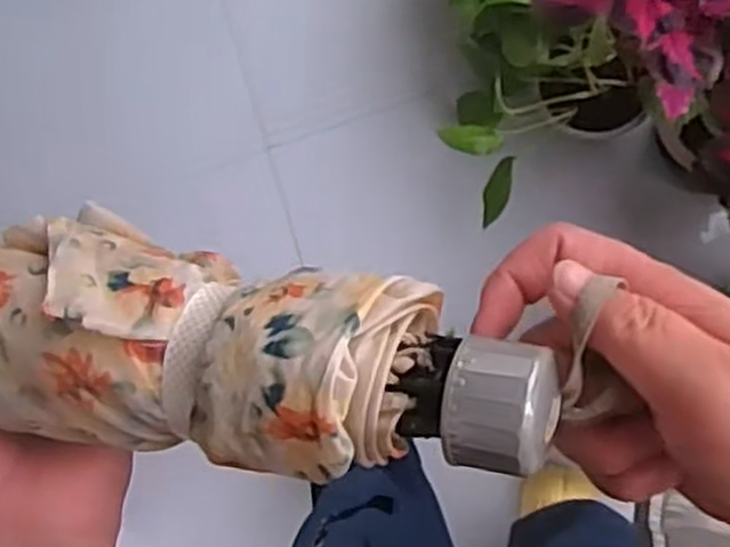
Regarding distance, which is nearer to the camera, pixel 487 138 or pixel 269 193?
pixel 487 138

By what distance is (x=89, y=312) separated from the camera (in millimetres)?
271

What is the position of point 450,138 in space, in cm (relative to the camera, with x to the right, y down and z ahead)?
(11.0, -17.5, 120.1)

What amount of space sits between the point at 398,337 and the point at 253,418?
0.049 m

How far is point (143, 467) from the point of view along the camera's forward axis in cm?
133.0

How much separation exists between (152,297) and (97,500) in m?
0.085

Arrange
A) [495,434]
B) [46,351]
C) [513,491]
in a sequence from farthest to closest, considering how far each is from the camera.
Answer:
1. [513,491]
2. [46,351]
3. [495,434]

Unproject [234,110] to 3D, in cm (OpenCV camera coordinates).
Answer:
(-19.9, -24.7, 136.4)

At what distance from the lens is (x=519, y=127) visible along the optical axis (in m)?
1.206

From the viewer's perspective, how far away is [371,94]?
1459mm

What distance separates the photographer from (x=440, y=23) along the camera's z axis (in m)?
1.457

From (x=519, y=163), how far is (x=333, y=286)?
96.4 cm

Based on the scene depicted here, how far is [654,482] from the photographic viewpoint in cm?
27.8

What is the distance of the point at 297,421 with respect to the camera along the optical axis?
0.251 meters

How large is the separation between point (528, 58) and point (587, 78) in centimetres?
8.1

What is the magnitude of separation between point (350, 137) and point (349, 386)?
1165mm

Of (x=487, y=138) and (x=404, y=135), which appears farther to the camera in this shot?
(x=404, y=135)

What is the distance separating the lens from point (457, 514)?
4.310 ft

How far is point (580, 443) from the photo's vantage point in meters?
0.278

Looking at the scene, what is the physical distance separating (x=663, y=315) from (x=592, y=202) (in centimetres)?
106.5

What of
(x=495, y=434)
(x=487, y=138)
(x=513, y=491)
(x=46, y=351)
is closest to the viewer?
(x=495, y=434)

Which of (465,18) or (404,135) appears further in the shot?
(404,135)

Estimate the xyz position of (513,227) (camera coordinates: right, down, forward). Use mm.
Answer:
(201, -60, 1246)
